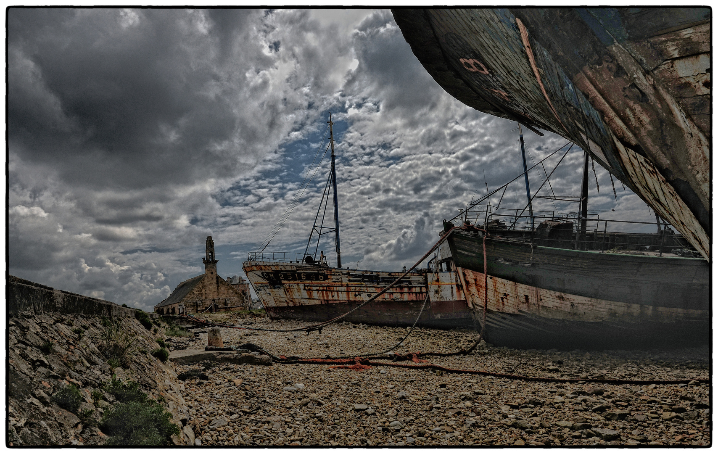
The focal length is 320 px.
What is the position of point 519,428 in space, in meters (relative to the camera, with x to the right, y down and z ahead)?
(1.79, 2.24, 3.51)

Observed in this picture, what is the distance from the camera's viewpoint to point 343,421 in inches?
146

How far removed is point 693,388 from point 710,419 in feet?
9.44

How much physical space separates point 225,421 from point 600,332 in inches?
341

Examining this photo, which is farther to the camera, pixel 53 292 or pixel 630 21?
pixel 53 292

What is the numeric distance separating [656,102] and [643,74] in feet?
0.49

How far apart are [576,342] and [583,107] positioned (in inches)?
330

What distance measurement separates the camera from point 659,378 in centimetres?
550

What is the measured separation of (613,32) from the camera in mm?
1578

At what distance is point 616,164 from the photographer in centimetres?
201

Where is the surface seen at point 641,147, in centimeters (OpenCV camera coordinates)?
(138, -39, 154)

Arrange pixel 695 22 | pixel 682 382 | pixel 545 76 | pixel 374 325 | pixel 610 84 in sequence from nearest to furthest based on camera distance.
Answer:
pixel 695 22, pixel 610 84, pixel 545 76, pixel 682 382, pixel 374 325

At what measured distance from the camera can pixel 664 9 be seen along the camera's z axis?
1464mm

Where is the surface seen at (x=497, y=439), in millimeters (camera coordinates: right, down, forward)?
(1454, 2231, 3312)

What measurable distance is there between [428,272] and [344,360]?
865cm

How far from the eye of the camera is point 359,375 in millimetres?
5566

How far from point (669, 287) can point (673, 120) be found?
8.69m

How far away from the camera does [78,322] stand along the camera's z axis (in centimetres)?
414

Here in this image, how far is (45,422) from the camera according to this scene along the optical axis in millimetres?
2291

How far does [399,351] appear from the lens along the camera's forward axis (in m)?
8.77

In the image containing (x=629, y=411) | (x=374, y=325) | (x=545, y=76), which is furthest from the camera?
(x=374, y=325)

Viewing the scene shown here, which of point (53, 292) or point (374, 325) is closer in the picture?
point (53, 292)

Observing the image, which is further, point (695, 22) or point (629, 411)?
point (629, 411)
